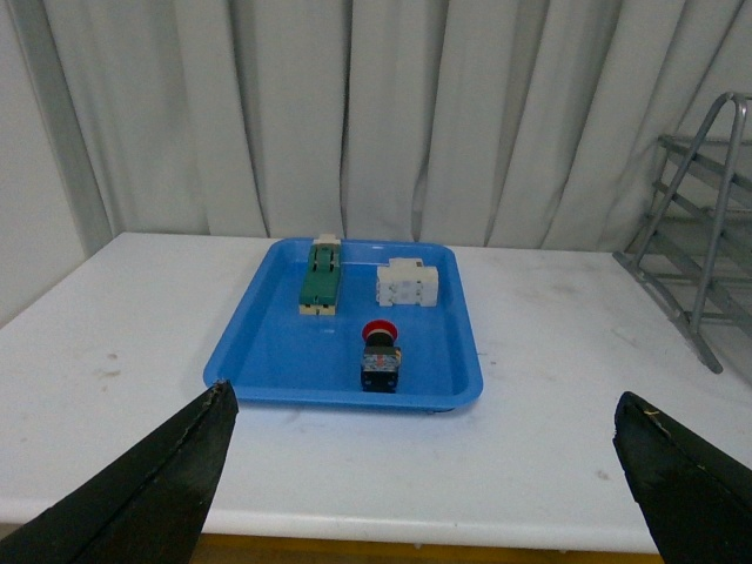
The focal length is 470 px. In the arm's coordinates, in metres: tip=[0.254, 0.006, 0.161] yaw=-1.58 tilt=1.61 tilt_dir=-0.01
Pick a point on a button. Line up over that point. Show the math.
Button: pixel (382, 351)
Where the gripper would land: below the image
Error right in the image: about 0.004 m
Error up in the image: about 0.302 m
Image right, in the arm's axes = (cos(yaw), sin(yaw)) = (cos(-1.58), sin(-1.58)) = (-0.009, -1.000)
Image up, in the arm's axes = (-sin(yaw), cos(yaw)) = (1.000, -0.009)
Move = error right * image right + error up * image up = 0.004 * (-0.009, -1.000) + 0.302 * (1.000, -0.009) = (0.302, -0.007) m
Target = tip + move = (0.254, 0.006) + (0.302, -0.007) = (0.556, -0.001) m
Length of the move = sqrt(0.302^2 + (-0.007)^2) = 0.302 m
Lined up to begin with (within 0.02 m)? 0.302 >= 0.02, so no
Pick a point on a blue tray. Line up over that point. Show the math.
Blue tray: pixel (282, 347)
Where the gripper would land: below the image
Error right in the image: about -0.106 m
Error up in the image: about 0.359 m
Image right, in the arm's axes = (cos(yaw), sin(yaw)) = (cos(-1.58), sin(-1.58)) = (-0.009, -1.000)
Image up, in the arm's axes = (-sin(yaw), cos(yaw)) = (1.000, -0.009)
Move = error right * image right + error up * image up = -0.106 * (-0.009, -1.000) + 0.359 * (1.000, -0.009) = (0.360, 0.103) m
Target = tip + move = (0.254, 0.006) + (0.360, 0.103) = (0.614, 0.109) m
Length of the move = sqrt(0.360^2 + 0.103^2) = 0.374 m
Lined up to begin with (within 0.02 m)? 0.374 >= 0.02, so no
